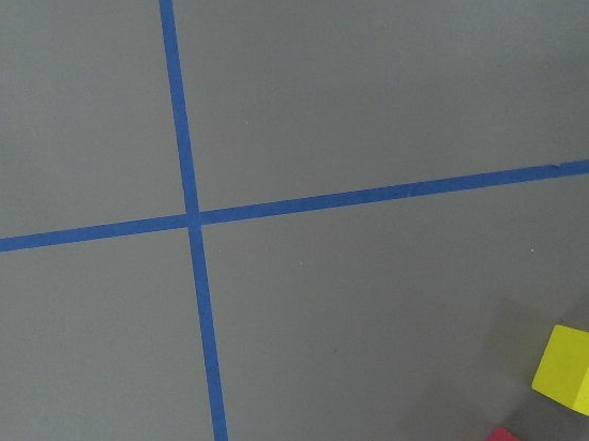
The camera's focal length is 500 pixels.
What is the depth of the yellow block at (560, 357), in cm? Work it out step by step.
Physical span ≈ 5.5 cm
Endpoints: (560, 325), (560, 403)
Span in the image = 403 − 325 = 78 px
Depth = focal length × physical span ÷ span in the image = 500 × 5.5 ÷ 78 = 35.3 cm
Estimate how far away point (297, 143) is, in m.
0.372
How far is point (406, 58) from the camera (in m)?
0.369
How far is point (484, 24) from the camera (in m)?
0.367
